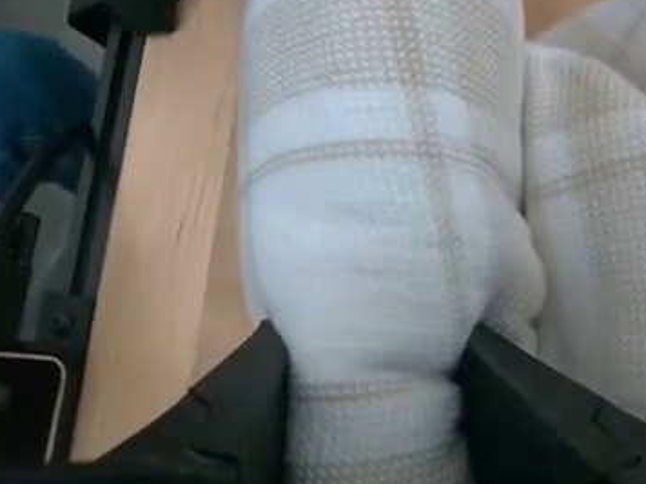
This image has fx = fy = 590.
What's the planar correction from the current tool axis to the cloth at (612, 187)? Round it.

Right: 0.04 m, up: 0.03 m.

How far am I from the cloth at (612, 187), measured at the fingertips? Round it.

0.05 m.

